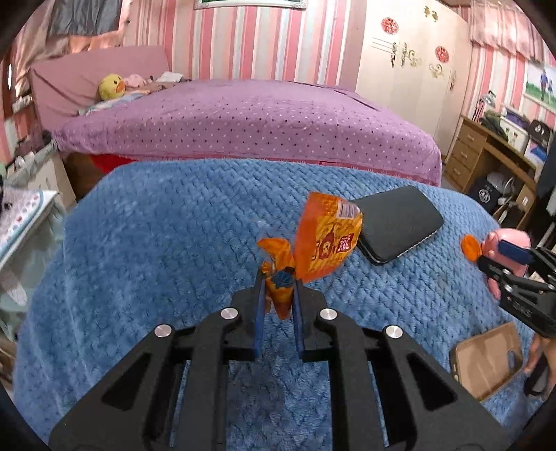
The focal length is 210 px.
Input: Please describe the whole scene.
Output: This is a bedroom with striped walls, a bed under a purple cover at the back, and a blue quilted surface in front. A black gripper holds a crumpled orange wrapper above the quilt, where a dark case and a brownish case are lying. A second black gripper reaches in from the right, and a wooden desk stands behind it.
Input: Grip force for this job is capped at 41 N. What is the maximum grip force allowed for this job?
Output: The grip force must not go above 41 N.
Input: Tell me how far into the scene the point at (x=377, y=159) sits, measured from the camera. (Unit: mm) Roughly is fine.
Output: 821 mm
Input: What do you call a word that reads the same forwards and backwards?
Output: A palindrome.
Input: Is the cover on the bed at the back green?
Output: No, it's purple.
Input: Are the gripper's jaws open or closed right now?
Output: The jaws are nearly closed, pinched together around the item they are holding.
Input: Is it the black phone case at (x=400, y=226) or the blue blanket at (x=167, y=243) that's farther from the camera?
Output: the black phone case
